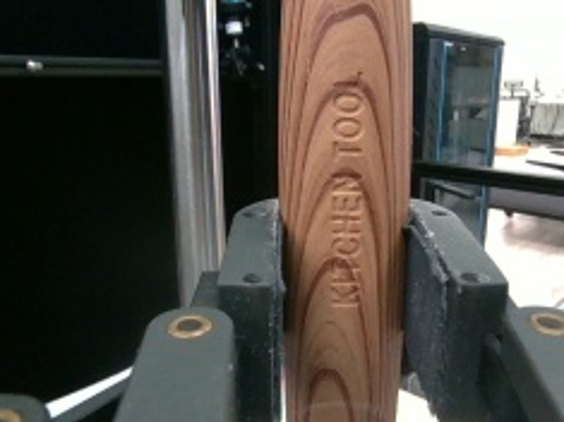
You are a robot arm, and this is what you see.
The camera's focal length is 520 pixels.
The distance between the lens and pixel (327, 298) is 9.6 cm.
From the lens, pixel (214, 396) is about 5.9 cm away.
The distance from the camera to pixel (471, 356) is 7.7 cm.
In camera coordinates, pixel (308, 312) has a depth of 9.8 cm.
